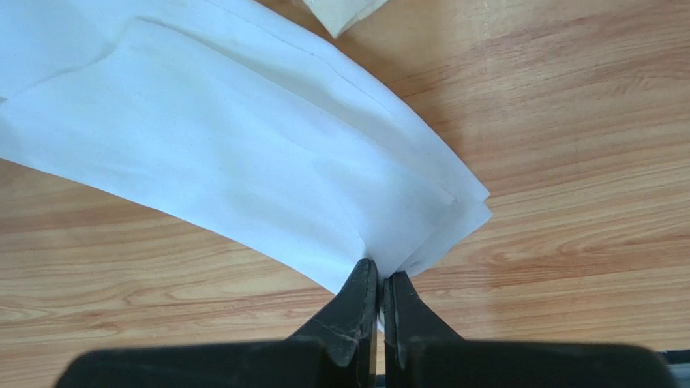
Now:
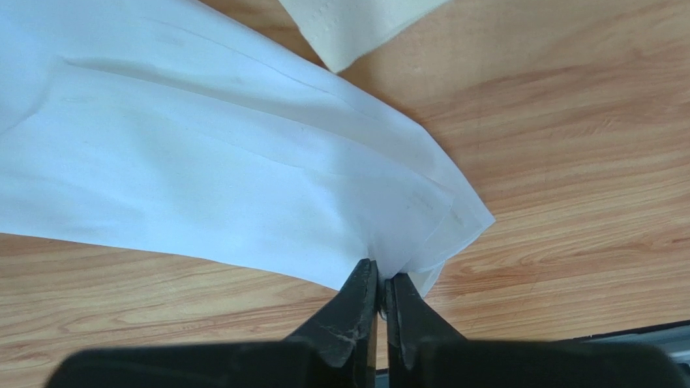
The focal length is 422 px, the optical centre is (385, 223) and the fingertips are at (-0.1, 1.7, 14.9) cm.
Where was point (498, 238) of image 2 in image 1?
[530, 221]
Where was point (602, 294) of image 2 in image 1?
[670, 296]
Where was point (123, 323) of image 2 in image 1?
[173, 299]
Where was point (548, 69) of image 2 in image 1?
[559, 21]
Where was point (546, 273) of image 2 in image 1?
[595, 265]
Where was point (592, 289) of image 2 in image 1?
[656, 289]
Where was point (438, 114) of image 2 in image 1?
[446, 78]
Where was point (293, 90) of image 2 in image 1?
[285, 54]
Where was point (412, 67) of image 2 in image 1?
[415, 28]
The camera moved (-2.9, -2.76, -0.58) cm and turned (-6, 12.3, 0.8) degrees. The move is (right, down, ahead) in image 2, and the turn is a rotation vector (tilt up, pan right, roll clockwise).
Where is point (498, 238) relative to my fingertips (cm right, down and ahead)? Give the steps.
Match in image 1: (530, 221)
Lens distortion: small
Corrected for the turn = (530, 221) rotated by (6, -12.3, -0.8) degrees = (434, 176)
Parallax in x = 434 − 498 = -64 px
Pixels from centre = 434 − 385 = 49 px
Depth = (focal length × move right − pixels from centre × move ahead) ÷ parallax = (422 × (-2.9) − 49 × (-0.58)) ÷ (-64) = (-1223.8 − (-28.42)) ÷ (-64) = -1195.38 ÷ (-64) = 18.7 cm
Right of the camera = (x − centre x) × depth ÷ focal length = (498 − 385) × 18.7 ÷ 422 = 5.0 cm
Down from the camera = (y − centre y) × depth ÷ focal length = (238 − 223) × 18.7 ÷ 422 = 0.7 cm
From the fingertips = (right, down, depth) − fingertips = (5.0, 0.7, 18.7) − (-0.1, 1.7, 14.9) = (5.1, -1.0, 3.8) cm
Between the fingers? no
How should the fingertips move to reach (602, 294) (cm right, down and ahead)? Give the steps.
Match in image 1: (670, 296)
Lens distortion: small
Corrected for the turn = (670, 296) rotated by (6, -12.3, -0.8) degrees = (551, 243)
Parallax in x = 551 − 602 = -51 px
Pixels from centre = 551 − 385 = 166 px
Depth = (focal length × move right − pixels from centre × move ahead) ÷ parallax = (422 × (-2.9) − 166 × (-0.58)) ÷ (-51) = (-1223.8 − (-96.28)) ÷ (-51) = -1127.52 ÷ (-51) = 22.1 cm
Right of the camera = (x − centre x) × depth ÷ focal length = (602 − 385) × 22.1 ÷ 422 = 11.4 cm
Down from the camera = (y − centre y) × depth ÷ focal length = (294 − 223) × 22.1 ÷ 422 = 3.7 cm
From the fingertips = (right, down, depth) − fingertips = (11.4, 3.7, 22.1) − (-0.1, 1.7, 14.9) = (11.5, 2.0, 7.2) cm
Between the fingers? no
